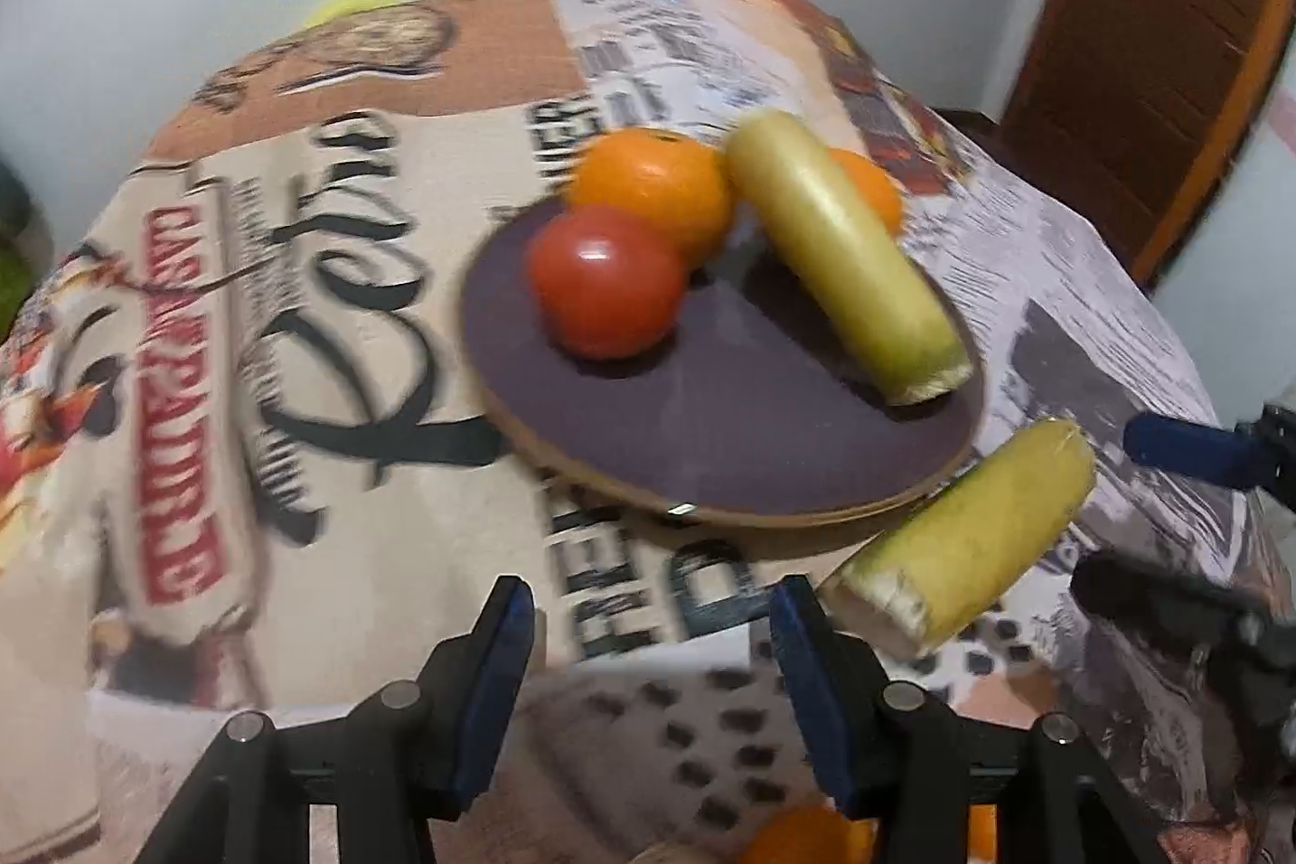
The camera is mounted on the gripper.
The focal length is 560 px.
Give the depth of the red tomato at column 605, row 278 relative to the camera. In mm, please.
154 mm from the camera.
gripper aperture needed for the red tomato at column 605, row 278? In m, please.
Probably around 0.050 m.
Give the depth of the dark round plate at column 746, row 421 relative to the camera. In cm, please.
Estimated at 17.4 cm.
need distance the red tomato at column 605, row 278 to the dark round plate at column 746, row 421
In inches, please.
Around 2.4 in.
